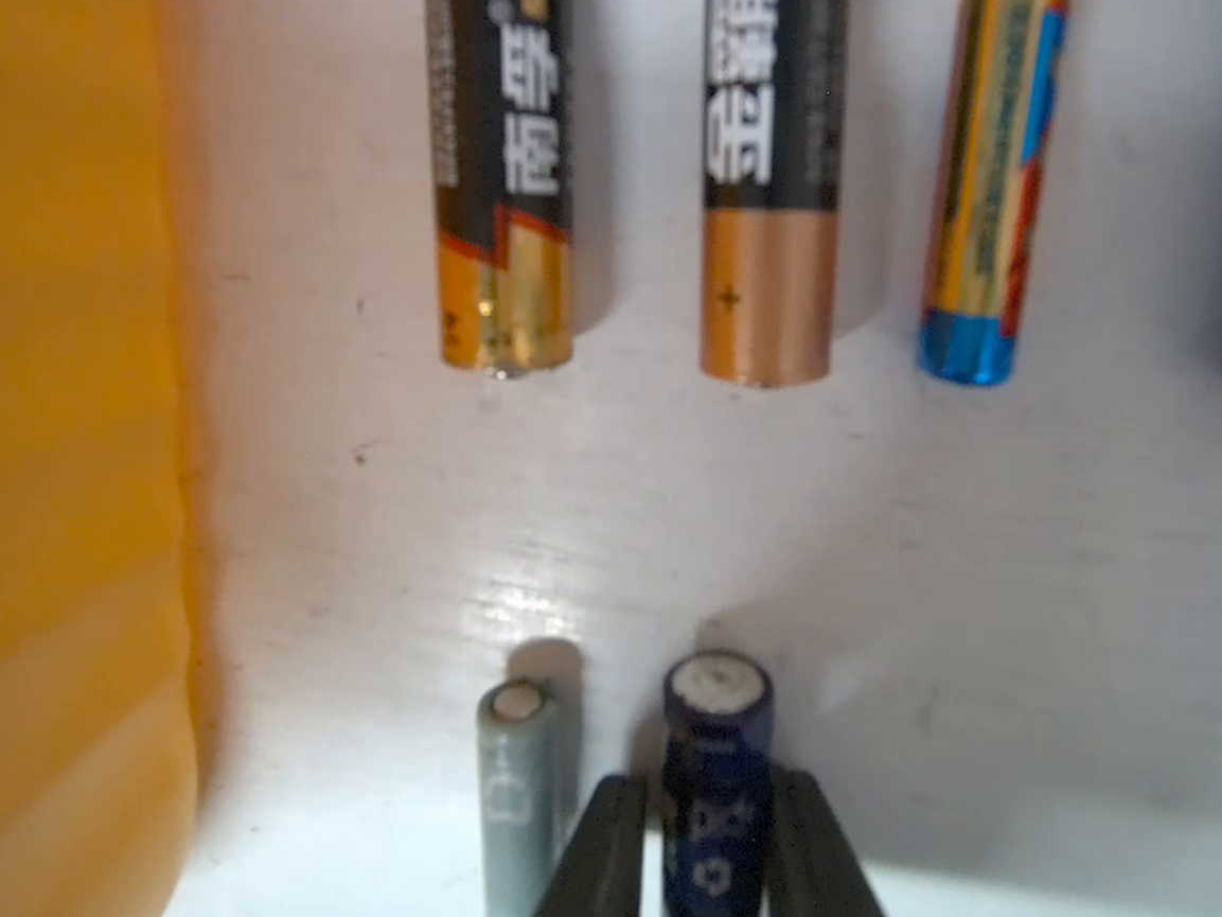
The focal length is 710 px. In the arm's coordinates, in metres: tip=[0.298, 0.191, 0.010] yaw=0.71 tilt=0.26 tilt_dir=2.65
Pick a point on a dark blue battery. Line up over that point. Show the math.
Dark blue battery: pixel (714, 730)
Where the gripper would land: (696, 813)
Offset right in the image ≈ 0.003 m
Offset up in the image ≈ 0.020 m
Image right, in the arm's axes = (cos(yaw), sin(yaw)) = (cos(0.71), sin(0.71)) = (0.758, 0.652)
Image up, in the arm's axes = (-sin(yaw), cos(yaw)) = (-0.652, 0.758)
Move = offset right * image right + offset up * image up = 0.003 * (0.758, 0.652) + 0.020 * (-0.652, 0.758) = (-0.011, 0.017) m
Target = tip + move = (0.298, 0.191) + (-0.011, 0.017) = (0.287, 0.208) m
Distance to move = sqrt((-0.011)^2 + 0.017^2) = 0.02025 m
Lined up to begin with (within 0.02 m)? 0.02025 >= 0.02, so no
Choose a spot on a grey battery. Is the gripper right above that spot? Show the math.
Grey battery: pixel (521, 797)
Where the gripper would land: (696, 813)
Offset right in the image ≈ -0.020 m
Offset up in the image ≈ 0.007 m
Image right, in the arm's axes = (cos(yaw), sin(yaw)) = (cos(0.71), sin(0.71)) = (0.758, 0.652)
Image up, in the arm's axes = (-sin(yaw), cos(yaw)) = (-0.652, 0.758)
Move = offset right * image right + offset up * image up = -0.020 * (0.758, 0.652) + 0.007 * (-0.652, 0.758) = (-0.020, -0.008) m
Target = tip + move = (0.298, 0.191) + (-0.020, -0.008) = (0.278, 0.183) m
Distance to move = sqrt((-0.020)^2 + (-0.008)^2) = 0.022 m
Lined up (within 0.02 m)? 0.022 >= 0.02, so no
